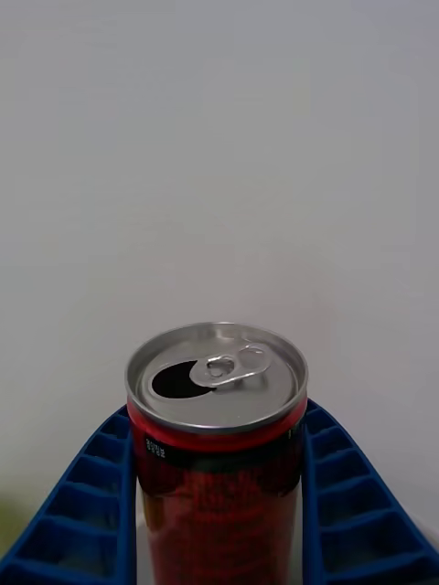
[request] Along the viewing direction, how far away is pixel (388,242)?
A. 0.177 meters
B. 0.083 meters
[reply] A.
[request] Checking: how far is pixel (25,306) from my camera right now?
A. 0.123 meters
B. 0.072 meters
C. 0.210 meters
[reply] C.
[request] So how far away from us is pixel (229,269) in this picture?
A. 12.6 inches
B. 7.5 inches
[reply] B.
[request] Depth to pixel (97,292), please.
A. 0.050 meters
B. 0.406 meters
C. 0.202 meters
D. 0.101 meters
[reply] C.
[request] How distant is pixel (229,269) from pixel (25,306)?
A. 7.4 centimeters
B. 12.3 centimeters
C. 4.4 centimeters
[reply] B.
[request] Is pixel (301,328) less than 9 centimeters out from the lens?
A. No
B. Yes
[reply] A.
